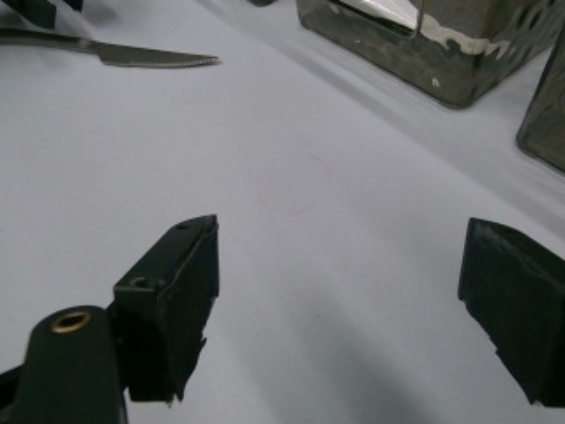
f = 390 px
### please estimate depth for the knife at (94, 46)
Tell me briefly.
Looks like 31.1 cm.

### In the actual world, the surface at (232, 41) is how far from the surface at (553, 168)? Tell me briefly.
Around 22.9 cm, point to point.

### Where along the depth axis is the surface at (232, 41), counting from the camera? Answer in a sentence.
It's about 29.0 cm away.

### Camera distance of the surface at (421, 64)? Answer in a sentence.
Its depth is about 20.7 cm.

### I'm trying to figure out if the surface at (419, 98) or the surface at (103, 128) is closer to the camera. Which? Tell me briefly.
The surface at (419, 98).

